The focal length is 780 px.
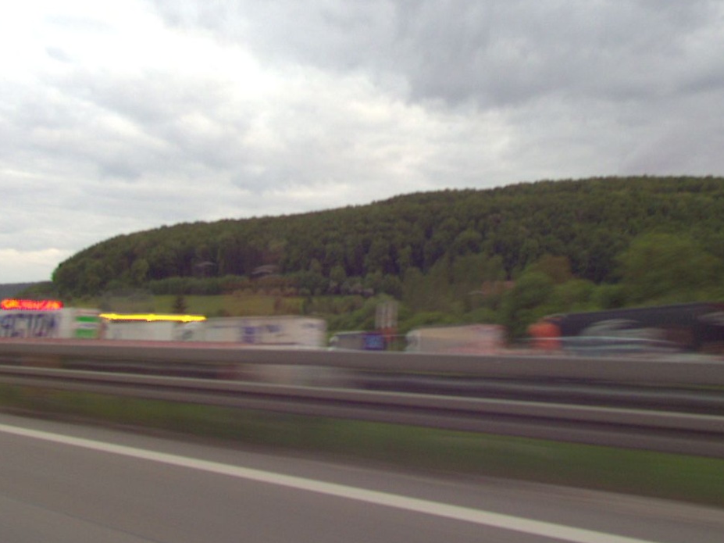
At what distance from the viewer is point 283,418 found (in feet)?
35.2

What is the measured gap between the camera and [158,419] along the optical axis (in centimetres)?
1153

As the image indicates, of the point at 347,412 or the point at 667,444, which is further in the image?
the point at 347,412

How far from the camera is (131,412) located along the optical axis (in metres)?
12.4

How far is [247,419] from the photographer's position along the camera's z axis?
11342mm

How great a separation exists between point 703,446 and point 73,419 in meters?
9.64

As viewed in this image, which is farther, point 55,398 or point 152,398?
point 55,398

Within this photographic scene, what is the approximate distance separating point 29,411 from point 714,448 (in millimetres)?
11814

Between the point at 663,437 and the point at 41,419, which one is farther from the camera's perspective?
the point at 41,419

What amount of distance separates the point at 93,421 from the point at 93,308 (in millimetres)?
52981

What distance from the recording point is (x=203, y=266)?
2102 inches

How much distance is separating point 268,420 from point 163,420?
179 cm

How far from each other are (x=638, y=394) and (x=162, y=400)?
20.4ft

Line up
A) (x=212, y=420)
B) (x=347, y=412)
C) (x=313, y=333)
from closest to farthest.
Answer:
1. (x=347, y=412)
2. (x=212, y=420)
3. (x=313, y=333)

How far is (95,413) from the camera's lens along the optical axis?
501 inches

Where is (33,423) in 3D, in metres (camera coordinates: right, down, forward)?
(-5.02, 2.24, 11.69)

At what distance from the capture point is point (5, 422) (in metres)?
11.8

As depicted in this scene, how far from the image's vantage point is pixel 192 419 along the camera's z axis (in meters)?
11.2

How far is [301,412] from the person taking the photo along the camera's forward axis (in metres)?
8.70

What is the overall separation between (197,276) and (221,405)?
146ft

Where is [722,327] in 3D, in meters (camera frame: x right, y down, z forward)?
(17.60, 2.69, 38.43)

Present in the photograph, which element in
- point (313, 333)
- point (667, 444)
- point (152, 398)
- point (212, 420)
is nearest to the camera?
point (667, 444)

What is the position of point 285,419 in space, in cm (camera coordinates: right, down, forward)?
(-110, 204, 1097)
